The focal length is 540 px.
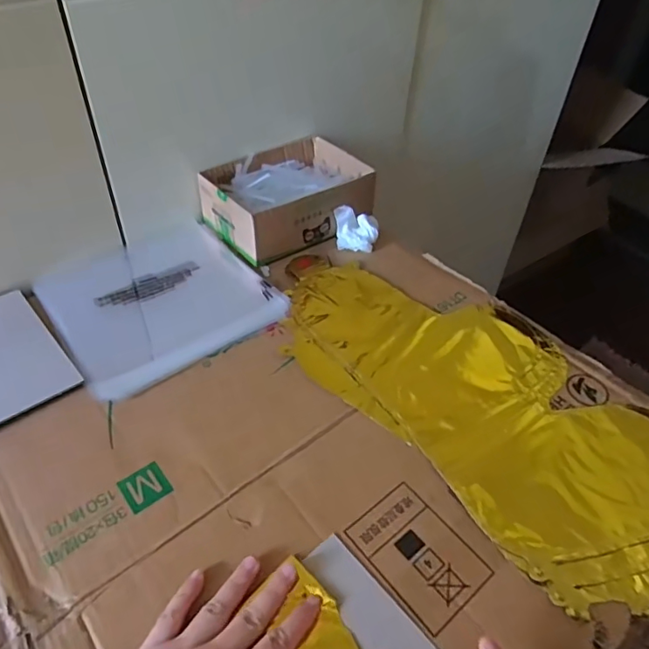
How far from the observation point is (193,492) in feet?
1.38

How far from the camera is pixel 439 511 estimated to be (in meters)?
0.42

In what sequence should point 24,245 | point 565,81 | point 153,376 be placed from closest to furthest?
point 153,376 < point 24,245 < point 565,81

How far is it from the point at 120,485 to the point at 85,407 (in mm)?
90

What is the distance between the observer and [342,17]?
72.0cm

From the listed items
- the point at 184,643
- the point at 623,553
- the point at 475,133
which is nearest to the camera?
the point at 184,643

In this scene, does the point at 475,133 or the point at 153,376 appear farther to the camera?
the point at 475,133

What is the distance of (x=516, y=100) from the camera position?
4.059 feet

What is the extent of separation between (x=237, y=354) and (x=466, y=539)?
10.27 inches

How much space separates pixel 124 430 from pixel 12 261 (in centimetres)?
31.5

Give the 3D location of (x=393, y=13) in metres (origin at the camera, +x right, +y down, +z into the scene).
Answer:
(0.093, -0.420, 0.718)

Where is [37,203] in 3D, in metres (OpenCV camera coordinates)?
(-0.354, -0.149, 0.649)

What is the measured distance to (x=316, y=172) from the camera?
0.71 meters

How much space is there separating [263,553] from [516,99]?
1.20 m

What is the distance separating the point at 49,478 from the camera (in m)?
0.42

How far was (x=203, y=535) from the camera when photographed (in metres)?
0.40

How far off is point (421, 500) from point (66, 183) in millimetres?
566

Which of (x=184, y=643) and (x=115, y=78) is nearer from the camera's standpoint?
(x=184, y=643)

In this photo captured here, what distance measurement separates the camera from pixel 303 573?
37.6 centimetres

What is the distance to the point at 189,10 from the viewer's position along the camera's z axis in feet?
2.27

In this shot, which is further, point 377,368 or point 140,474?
point 377,368

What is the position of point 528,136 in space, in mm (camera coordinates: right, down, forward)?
(480, -442, 1261)

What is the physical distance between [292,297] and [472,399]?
8.47 inches
